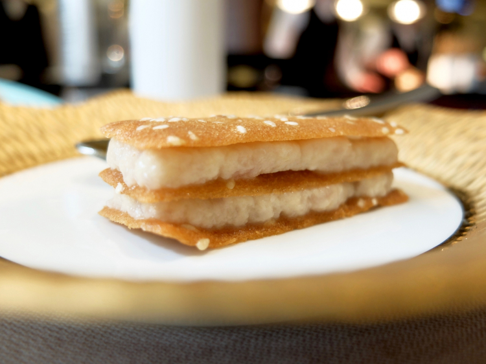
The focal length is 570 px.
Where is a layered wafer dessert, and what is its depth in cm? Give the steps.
Position in the image: (245, 175)
Endpoints: (105, 180), (400, 164)
Size in pixels = √((400 - 105)² + (180 - 164)²) = 295 px
Actual size ≈ 7.5 cm
Distance = focal length · actual size / size in pixels = 570 · 7.5 / 295 = 14.5 cm
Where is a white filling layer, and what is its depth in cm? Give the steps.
Position in the image: (246, 160)
Endpoints: (111, 168), (396, 149)
Size in pixels = √((396 - 111)² + (168 - 149)²) = 286 px
Actual size ≈ 7.2 cm
Distance = focal length · actual size / size in pixels = 570 · 7.2 / 286 = 14.3 cm
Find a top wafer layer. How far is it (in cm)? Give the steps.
Position in the image: (241, 131)
Endpoints: (104, 133), (402, 128)
Size in pixels = √((402 - 104)² + (133 - 128)²) = 298 px
Actual size ≈ 7.4 cm
Distance = focal length · actual size / size in pixels = 570 · 7.4 / 298 = 14.2 cm
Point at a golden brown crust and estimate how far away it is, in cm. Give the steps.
Position in the image: (252, 228)
Endpoints: (102, 216), (407, 197)
Size in pixels = √((407 - 102)² + (216 - 197)²) = 306 px
Actual size ≈ 7.7 cm
Distance = focal length · actual size / size in pixels = 570 · 7.7 / 306 = 14.3 cm
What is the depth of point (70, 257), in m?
0.127
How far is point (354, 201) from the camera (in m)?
0.167
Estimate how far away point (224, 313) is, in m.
0.096
